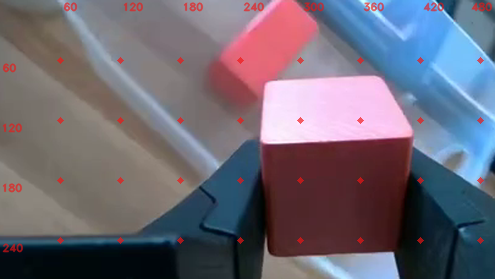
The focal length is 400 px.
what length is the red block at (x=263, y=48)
roughly 6.9 cm
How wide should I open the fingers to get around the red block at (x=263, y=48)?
roughly 3.0 cm
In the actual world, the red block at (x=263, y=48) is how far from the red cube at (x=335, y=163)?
roughly 14.1 cm
